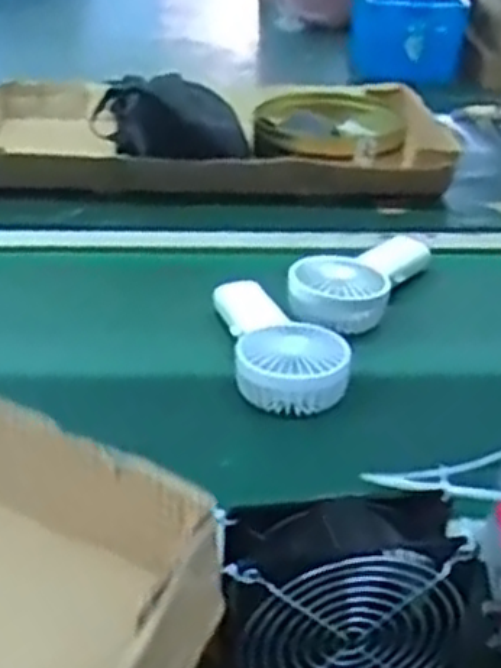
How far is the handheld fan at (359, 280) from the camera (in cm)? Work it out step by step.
Edges: (287, 295), (430, 262)
Actual size ≈ 13.6 cm
Apparent size = √((430 − 287)² + (295 − 262)²) = 147 px
Focal length ≈ 950 px
Depth = focal length × actual size / apparent size = 950 × 13.6 / 147 = 87.9 cm
